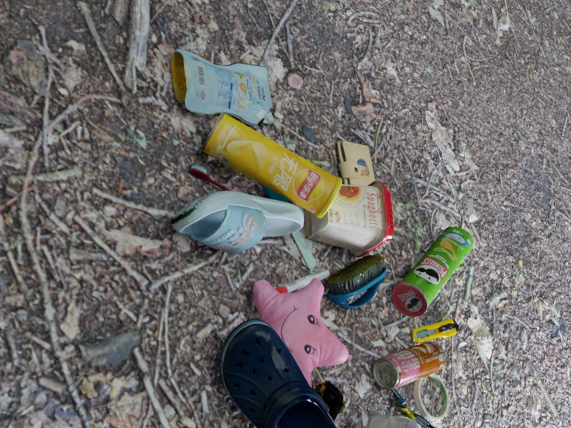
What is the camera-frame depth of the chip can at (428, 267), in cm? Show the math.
Edge pixels: (463, 229), (400, 312)
Real span parallel to the image plane ≈ 20.0 cm
Apparent span = sqrt((463 - 400)^2 + (312 - 229)^2) = 104 px
Focal length ≈ 710 px
Distance = focal length * real span / apparent span = 710 * 20.0 / 104 = 136.5 cm
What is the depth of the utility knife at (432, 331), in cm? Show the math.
Edge pixels: (411, 337), (458, 326)
Real span parallel to the image plane ≈ 9.2 cm
Apparent span = sqrt((458 - 411)^2 + (337 - 326)^2) = 48 px
Distance = focal length * real span / apparent span = 710 * 9.2 / 48 = 136.1 cm
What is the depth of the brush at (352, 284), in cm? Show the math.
Edge pixels: (327, 296), (384, 262)
Real span parallel to the image plane ≈ 11.4 cm
Apparent span = sqrt((384 - 327)^2 + (296 - 262)^2) = 66 px
Distance = focal length * real span / apparent span = 710 * 11.4 / 66 = 122.6 cm
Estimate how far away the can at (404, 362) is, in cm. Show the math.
Edge pixels: (374, 378), (444, 353)
Real span parallel to the image plane ≈ 13.0 cm
Apparent span = sqrt((444 - 374)^2 + (378 - 353)^2) = 74 px
Distance = focal length * real span / apparent span = 710 * 13.0 / 74 = 124.7 cm
